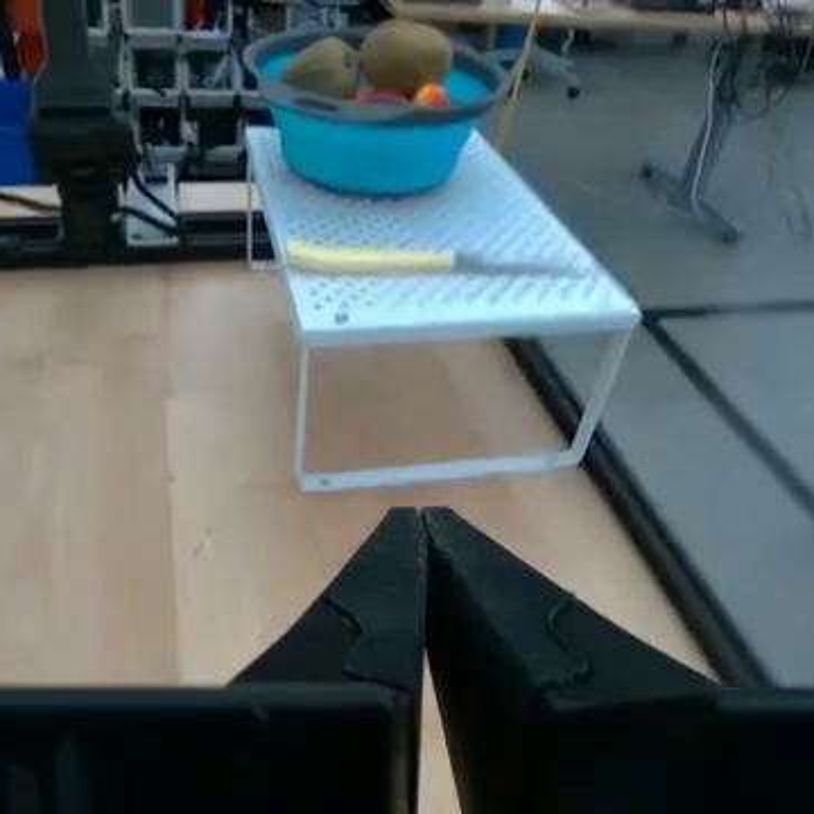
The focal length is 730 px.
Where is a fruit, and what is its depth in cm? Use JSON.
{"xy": [403, 55], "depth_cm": 52.7}
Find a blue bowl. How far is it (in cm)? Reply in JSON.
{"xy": [365, 148], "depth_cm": 49.9}
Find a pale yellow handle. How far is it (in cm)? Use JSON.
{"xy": [319, 258], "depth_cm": 45.7}
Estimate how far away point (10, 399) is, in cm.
55.7
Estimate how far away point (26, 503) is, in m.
0.480
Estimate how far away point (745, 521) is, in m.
1.714
